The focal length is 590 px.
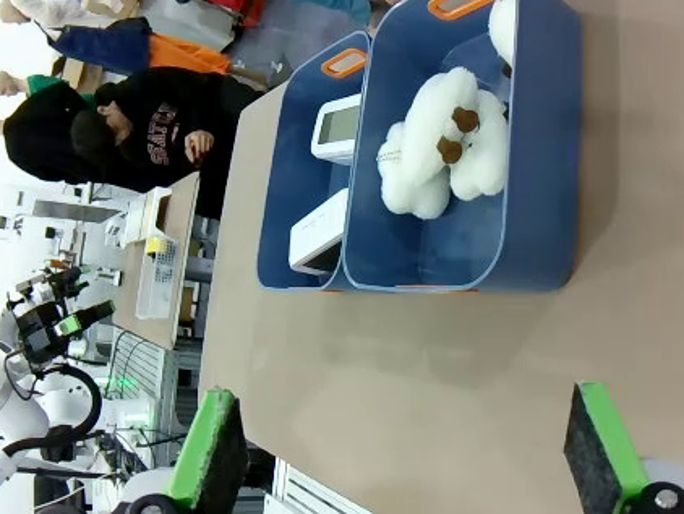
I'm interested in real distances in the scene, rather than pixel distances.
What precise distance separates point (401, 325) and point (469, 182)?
0.610 ft

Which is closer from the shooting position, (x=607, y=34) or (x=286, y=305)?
(x=607, y=34)

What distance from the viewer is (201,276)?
79.57 inches

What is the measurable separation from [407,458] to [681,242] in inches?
13.27

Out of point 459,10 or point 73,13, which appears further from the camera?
point 73,13

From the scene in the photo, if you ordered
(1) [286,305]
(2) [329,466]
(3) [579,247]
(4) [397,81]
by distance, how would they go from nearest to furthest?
(3) [579,247], (4) [397,81], (2) [329,466], (1) [286,305]

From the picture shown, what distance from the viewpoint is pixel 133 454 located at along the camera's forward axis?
1824 millimetres

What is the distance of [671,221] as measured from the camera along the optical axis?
36.6 cm

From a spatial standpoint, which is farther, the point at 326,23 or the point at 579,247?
the point at 326,23

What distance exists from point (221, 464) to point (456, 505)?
1.419 feet

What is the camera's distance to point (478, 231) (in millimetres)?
526

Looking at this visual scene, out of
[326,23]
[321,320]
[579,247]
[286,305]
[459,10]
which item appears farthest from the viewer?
[326,23]

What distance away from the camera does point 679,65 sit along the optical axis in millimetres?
371

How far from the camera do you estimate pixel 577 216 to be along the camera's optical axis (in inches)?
17.24

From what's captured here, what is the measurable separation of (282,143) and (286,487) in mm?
676

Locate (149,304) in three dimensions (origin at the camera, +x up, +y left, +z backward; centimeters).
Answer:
(-16.6, 68.2, -201.0)

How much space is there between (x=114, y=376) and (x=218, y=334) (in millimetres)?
1767

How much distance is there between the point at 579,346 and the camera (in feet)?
1.371

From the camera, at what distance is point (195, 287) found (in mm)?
2044

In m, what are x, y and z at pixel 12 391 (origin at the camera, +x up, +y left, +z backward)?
(-0.230, 0.571, -0.887)

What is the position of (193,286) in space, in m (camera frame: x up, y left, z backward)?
(-0.103, 0.527, -2.044)

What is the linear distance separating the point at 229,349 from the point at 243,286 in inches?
4.43

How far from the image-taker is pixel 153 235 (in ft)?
6.537
